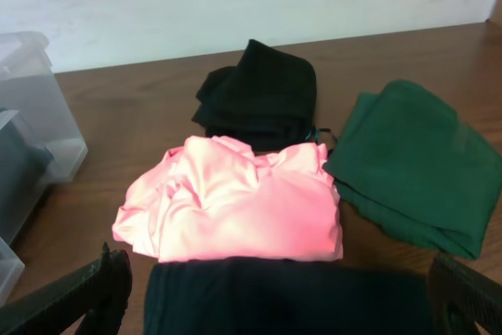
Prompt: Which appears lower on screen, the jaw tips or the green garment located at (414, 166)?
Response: The jaw tips are lower in the image.

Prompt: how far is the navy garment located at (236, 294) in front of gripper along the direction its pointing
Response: Around 7 centimeters forward.

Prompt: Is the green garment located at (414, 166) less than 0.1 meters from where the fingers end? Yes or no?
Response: no

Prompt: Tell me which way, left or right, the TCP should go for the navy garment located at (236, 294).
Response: The navy garment located at (236, 294)? left.

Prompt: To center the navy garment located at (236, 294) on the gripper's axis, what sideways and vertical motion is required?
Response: In gripper coordinates, pointing the fingers straight at the navy garment located at (236, 294) calls for a shift of 3 centimeters left and 9 centimeters down.

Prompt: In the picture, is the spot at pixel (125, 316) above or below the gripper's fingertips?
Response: In the picture, the spot at pixel (125, 316) is below the gripper's fingertips.

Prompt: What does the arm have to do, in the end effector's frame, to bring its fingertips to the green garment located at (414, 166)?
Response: Shift 11 centimeters right, 3 centimeters down and 15 centimeters forward.

